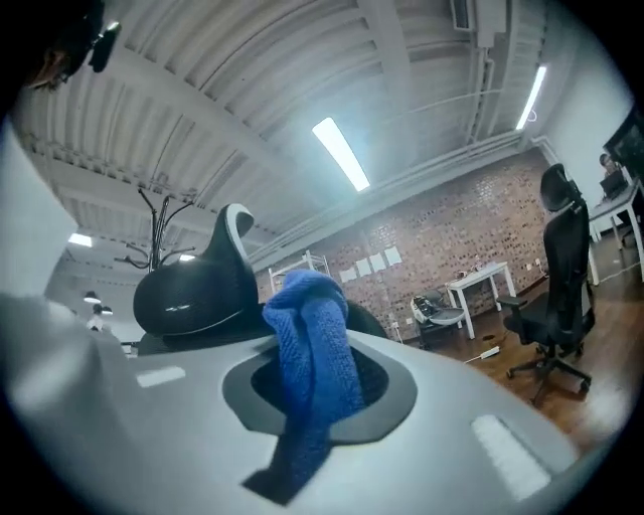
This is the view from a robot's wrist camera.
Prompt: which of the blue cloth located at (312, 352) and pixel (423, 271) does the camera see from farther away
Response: Of the blue cloth located at (312, 352) and pixel (423, 271), the one with the larger depth is pixel (423, 271).

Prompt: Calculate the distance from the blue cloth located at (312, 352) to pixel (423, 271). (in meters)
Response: The 3D distance between the blue cloth located at (312, 352) and pixel (423, 271) comes to 2.678 m.

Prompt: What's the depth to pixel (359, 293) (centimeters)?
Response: Pixel (359, 293) is at a depth of 264.9 cm.

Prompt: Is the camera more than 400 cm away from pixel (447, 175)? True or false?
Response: false

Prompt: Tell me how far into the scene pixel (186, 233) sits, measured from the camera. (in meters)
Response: In this image, the depth of pixel (186, 233) is roughly 2.547 m.

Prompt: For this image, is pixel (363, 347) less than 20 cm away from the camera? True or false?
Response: true

